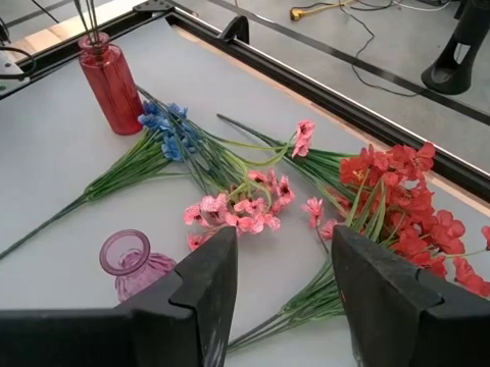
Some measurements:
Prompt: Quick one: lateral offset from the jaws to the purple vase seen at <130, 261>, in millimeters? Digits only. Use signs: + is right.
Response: -105

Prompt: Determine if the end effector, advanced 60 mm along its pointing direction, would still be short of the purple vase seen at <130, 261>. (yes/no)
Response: Yes

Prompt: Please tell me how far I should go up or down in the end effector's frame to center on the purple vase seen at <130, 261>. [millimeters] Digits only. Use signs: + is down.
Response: +86

